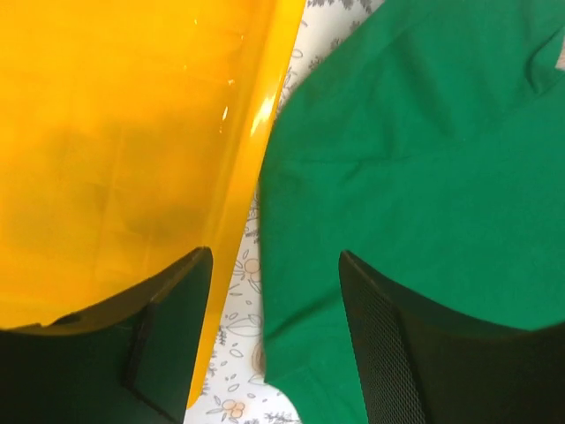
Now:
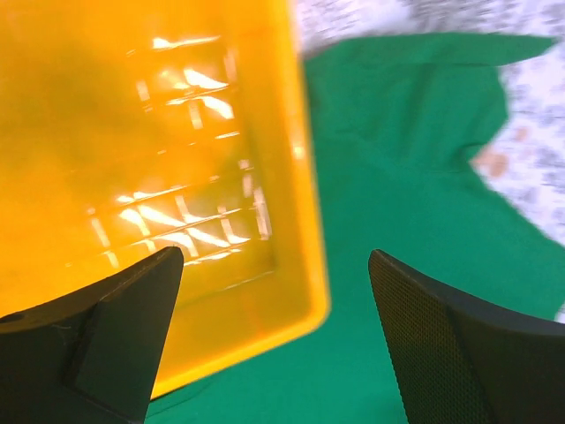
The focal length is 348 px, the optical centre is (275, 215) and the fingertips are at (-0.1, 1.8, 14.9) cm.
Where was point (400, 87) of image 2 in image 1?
[387, 78]
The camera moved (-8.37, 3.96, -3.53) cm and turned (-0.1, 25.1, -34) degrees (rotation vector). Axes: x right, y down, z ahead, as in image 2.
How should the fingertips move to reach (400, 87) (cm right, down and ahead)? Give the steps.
Match in image 1: (387, 78)
Lens distortion: small
With the camera's turn undone = (387, 78) rotated by (0.1, -25.1, 34) degrees = (292, 125)
Shift in x = 292 − 400 = -108 px
Pixels from centre = 292 − 275 = 17 px
Depth = (focal length × move right − pixels from centre × move ahead) / shift = (348 × (-8.37) − 17 × (-3.53)) / (-108) = (-2912.76 − (-60.01)) / (-108) = -2852.75 / (-108) = 26.4 cm
Right of the camera = (x − centre x) × depth / focal length = (400 − 275) × 26.4 / 348 = 9.5 cm
Down from the camera = (y − centre y) × depth / focal length = (87 − 215) × 26.4 / 348 = -9.7 cm
Offset = (right, down, depth) − fingertips = (9.5, -9.7, 26.4) − (-0.1, 1.8, 14.9) = (9.6, -11.5, 11.5) cm
Is that point where the fingertips would close? no
